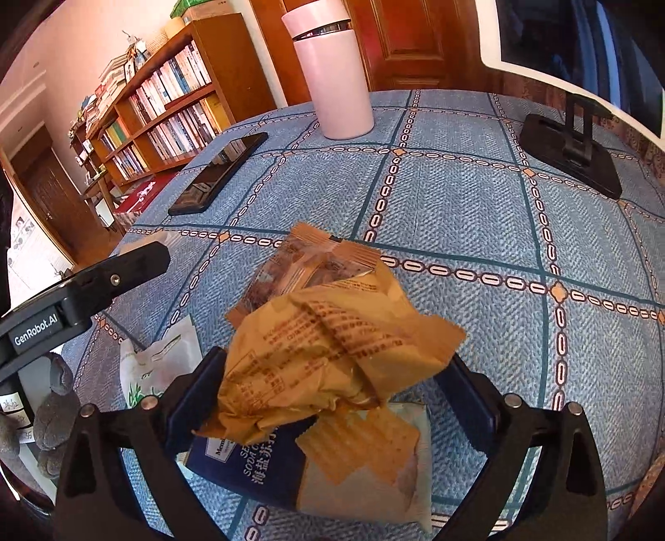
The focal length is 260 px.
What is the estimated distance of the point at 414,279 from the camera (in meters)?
0.139

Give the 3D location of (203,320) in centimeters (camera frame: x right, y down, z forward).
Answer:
(-8.8, 3.1, 16.0)

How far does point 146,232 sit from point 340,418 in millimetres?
326

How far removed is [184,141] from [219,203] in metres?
1.082

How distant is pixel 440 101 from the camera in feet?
0.910

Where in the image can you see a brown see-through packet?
[308, 261]

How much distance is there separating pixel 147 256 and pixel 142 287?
0.131 metres

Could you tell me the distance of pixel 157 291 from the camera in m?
0.194

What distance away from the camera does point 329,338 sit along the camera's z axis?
7.9 cm

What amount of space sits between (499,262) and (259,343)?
135 millimetres

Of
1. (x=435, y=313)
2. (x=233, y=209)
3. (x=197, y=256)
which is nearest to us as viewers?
(x=435, y=313)

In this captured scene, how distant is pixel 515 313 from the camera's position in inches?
4.31

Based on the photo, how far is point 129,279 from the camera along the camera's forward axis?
3.80 inches

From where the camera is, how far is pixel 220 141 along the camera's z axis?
382 millimetres

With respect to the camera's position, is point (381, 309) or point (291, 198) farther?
point (291, 198)

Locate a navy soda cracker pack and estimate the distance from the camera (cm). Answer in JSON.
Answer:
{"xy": [333, 470], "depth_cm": 7.8}

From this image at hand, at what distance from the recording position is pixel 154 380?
117 millimetres

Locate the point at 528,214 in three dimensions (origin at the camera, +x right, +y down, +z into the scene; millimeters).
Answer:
(144, -45, 141)

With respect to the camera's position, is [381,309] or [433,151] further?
[433,151]

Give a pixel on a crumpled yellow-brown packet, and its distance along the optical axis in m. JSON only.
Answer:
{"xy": [333, 346], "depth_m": 0.078}
